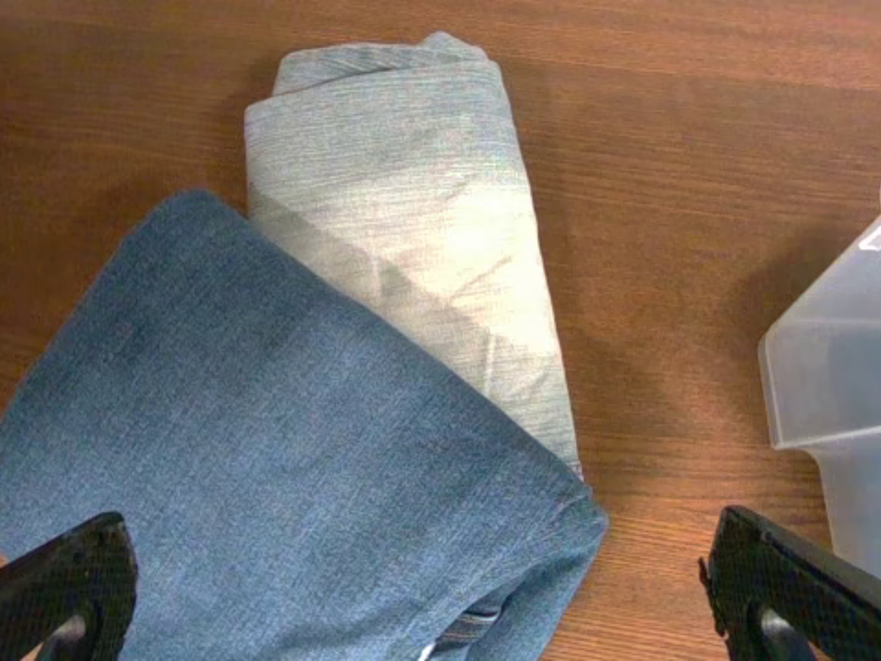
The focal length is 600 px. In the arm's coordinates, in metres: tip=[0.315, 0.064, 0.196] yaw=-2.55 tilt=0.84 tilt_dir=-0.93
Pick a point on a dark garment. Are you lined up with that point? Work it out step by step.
Dark garment: at (358, 520)
Where the gripper would land if it went straight down: (441, 558)
Offset right in the image ≈ -0.030 m
Offset up in the image ≈ 0.012 m
Image right, in the arm's axes = (cos(yaw), sin(yaw)) = (cos(-2.55), sin(-2.55)) = (-0.830, -0.558)
Image up, in the arm's axes = (-sin(yaw), cos(yaw)) = (0.558, -0.830)
Move = offset right · image right + offset up · image up = -0.030 · (-0.830, -0.558) + 0.012 · (0.558, -0.830) = (0.032, 0.007) m
Goal = tip + move = (0.315, 0.064) + (0.032, 0.007) = (0.347, 0.071) m
Distance to move = √(0.032² + 0.007²) = 0.033 m
Lined up (within 0.02 m)? 0.033 ≥ 0.02, so no
